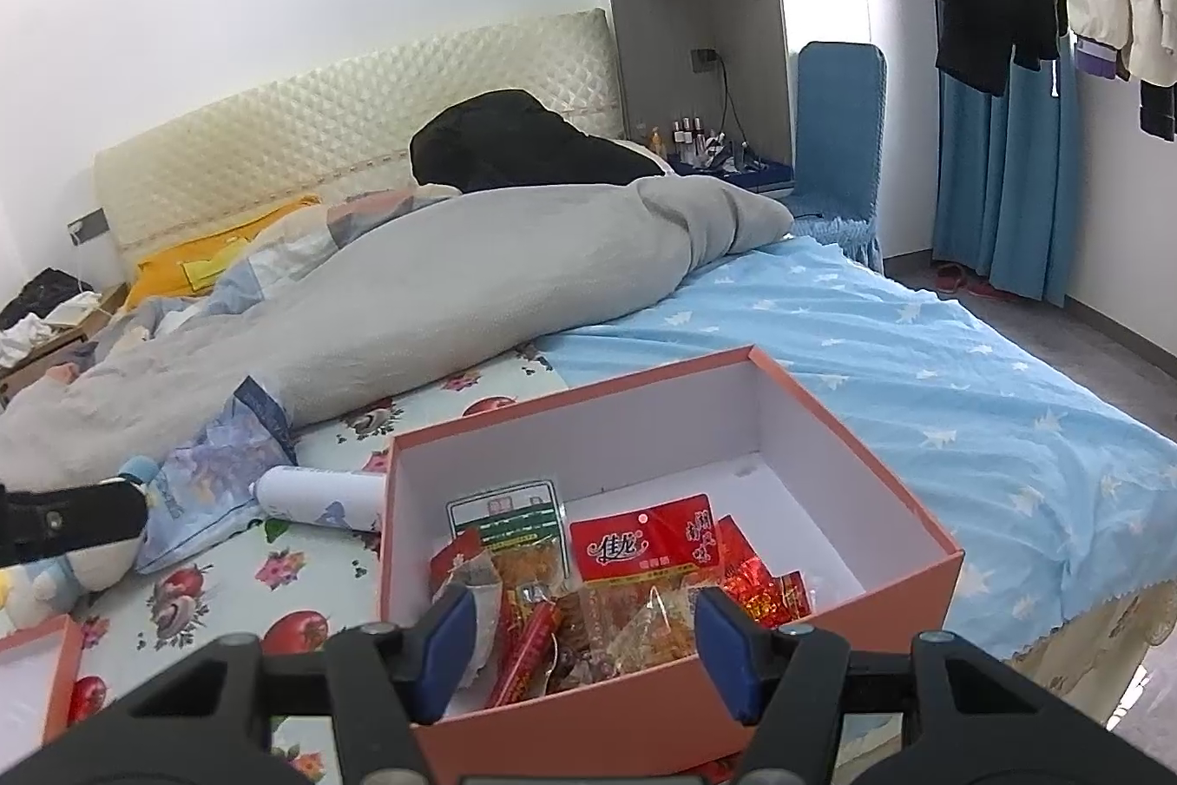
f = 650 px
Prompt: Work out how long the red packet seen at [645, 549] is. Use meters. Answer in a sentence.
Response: The length of the red packet seen at [645, 549] is about 0.098 meters.

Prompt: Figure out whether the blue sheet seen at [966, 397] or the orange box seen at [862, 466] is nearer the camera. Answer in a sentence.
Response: Comparing the orange box seen at [862, 466] and the blue sheet seen at [966, 397], the smaller distance from the camera belongs to the orange box.

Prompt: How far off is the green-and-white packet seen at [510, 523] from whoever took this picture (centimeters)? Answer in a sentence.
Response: In this image, the depth of the green-and-white packet seen at [510, 523] is roughly 56.1 centimeters.

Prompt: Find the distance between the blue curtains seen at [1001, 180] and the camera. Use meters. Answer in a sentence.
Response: The blue curtains seen at [1001, 180] sits 1.837 meters from the camera.

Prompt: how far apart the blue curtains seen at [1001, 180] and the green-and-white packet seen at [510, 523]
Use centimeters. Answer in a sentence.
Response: The straight-line distance between the blue curtains seen at [1001, 180] and the green-and-white packet seen at [510, 523] is 227.7 centimeters.

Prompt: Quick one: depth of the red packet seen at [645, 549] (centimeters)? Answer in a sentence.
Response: The distance between the lens and the red packet seen at [645, 549] is 43.3 centimeters.

